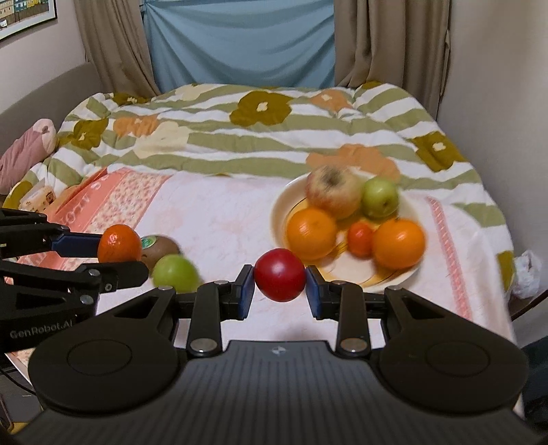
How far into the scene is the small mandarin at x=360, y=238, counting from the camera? about 10.9 inches
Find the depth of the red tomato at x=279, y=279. about 5.1 inches
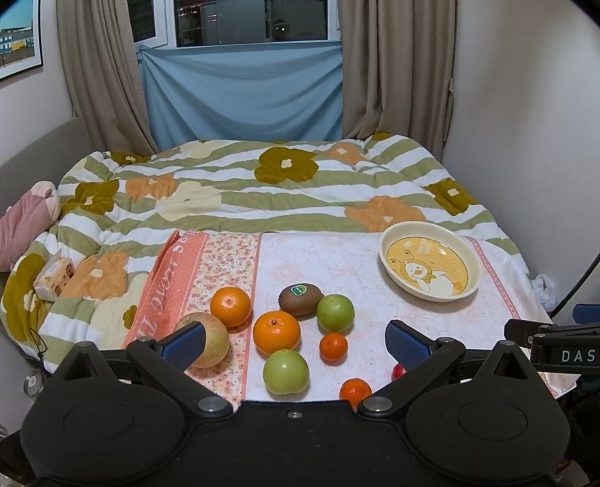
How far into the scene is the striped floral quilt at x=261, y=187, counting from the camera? about 40.2 inches
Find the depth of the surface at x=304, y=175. about 40.7 inches
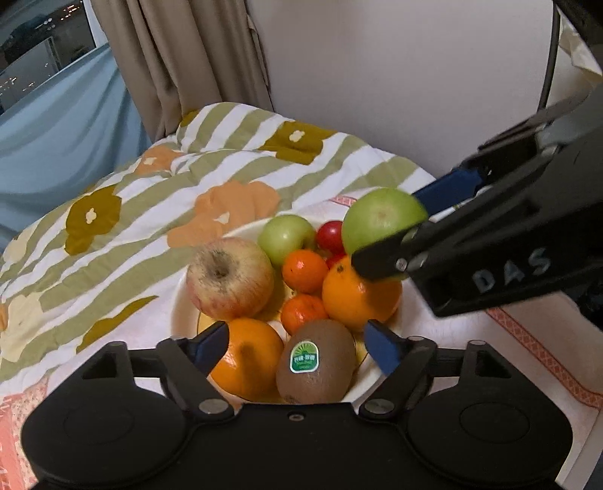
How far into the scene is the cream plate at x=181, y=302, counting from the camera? about 9.6 inches
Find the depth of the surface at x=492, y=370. about 2.9 inches
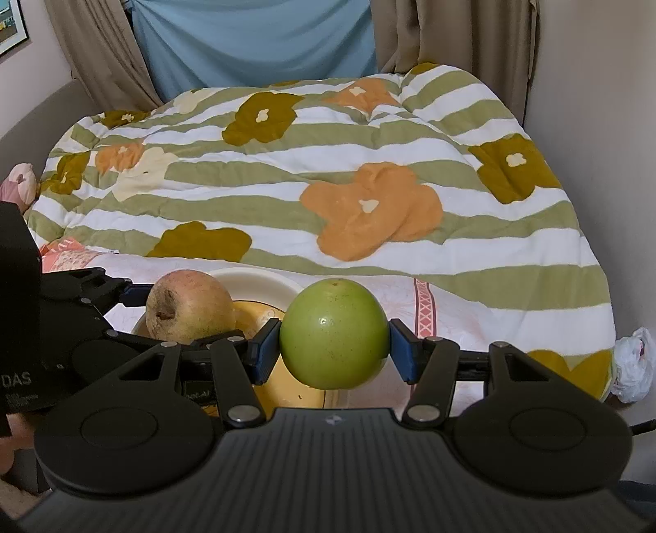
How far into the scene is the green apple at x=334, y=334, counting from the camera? about 4.5 inches
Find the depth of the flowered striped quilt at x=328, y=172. about 26.3 inches
